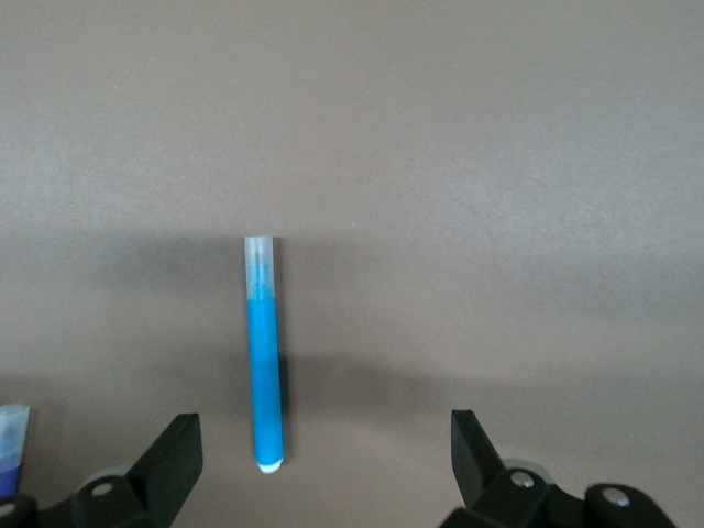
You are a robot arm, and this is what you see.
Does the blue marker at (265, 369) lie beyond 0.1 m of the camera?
yes

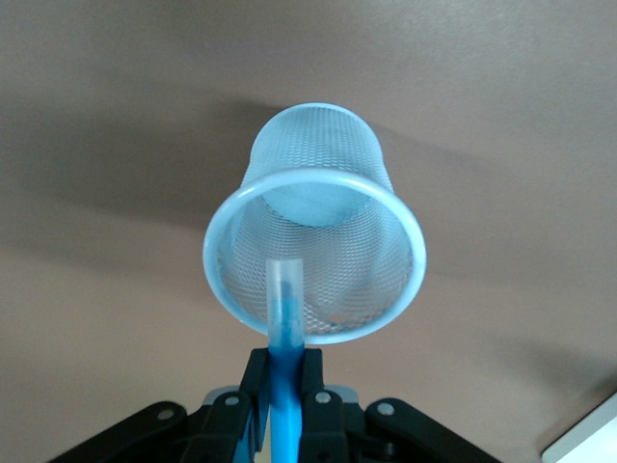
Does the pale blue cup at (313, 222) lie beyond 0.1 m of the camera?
yes

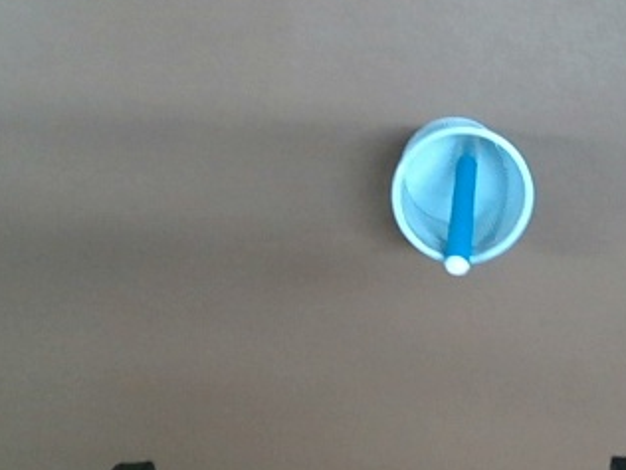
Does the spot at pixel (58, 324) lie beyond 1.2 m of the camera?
no

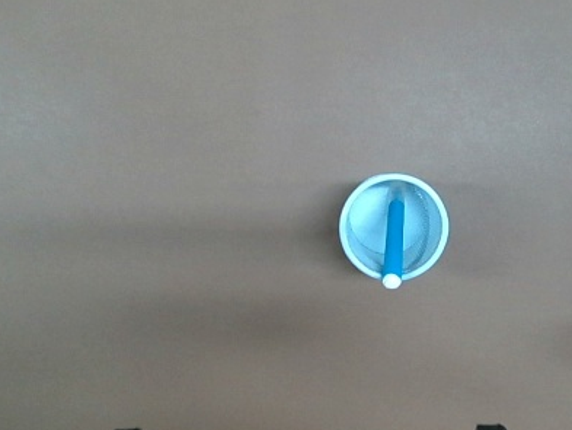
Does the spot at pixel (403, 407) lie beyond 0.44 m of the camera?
yes

